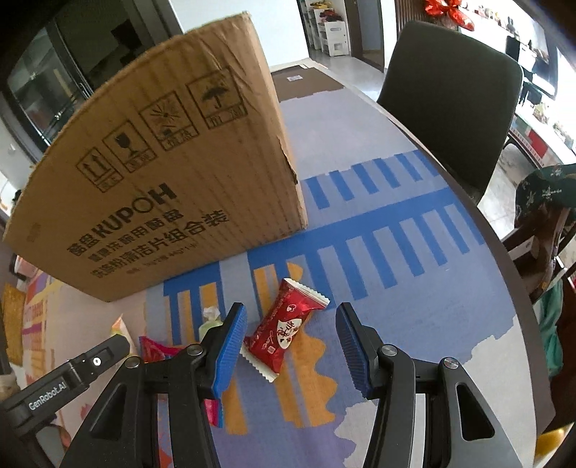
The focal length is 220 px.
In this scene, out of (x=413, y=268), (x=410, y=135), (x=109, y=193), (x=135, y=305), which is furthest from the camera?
(x=410, y=135)

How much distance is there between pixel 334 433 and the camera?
0.10m

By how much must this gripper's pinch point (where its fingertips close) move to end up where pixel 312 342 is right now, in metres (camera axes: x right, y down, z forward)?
(0.013, 0.026, 0.007)

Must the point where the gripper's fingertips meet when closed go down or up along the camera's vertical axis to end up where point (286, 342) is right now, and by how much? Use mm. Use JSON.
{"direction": "down", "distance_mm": 21}

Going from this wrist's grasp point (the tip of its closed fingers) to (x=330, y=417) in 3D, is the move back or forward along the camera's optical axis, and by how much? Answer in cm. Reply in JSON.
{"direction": "back", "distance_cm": 1.9}

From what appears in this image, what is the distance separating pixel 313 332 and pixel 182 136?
0.440ft

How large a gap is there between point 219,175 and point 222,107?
0.121ft

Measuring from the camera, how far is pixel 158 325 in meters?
0.16

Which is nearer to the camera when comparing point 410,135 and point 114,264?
point 114,264

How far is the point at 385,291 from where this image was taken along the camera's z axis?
0.463ft

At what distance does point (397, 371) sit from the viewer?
62mm

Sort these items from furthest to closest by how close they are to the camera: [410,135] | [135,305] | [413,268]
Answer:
[410,135], [135,305], [413,268]

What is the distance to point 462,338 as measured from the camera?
112 millimetres

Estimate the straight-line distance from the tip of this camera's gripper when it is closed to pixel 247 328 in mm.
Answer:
43

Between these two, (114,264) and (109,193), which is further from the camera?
(114,264)

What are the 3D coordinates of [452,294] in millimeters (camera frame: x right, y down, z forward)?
(117, 34, 127)

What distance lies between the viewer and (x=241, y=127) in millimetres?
82

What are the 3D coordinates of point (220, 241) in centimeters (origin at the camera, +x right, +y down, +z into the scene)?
(-4.9, -0.5, 15.0)

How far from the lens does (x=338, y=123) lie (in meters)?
0.23

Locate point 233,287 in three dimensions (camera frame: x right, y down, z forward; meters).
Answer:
(-0.044, 0.030, 0.165)

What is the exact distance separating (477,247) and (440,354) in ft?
0.30

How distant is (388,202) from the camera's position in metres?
0.17

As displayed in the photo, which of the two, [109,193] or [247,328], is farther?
[247,328]

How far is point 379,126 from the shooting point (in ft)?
0.72

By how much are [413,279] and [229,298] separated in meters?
0.14

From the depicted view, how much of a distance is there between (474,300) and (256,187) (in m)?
0.17

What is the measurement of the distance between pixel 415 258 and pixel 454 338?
67 millimetres
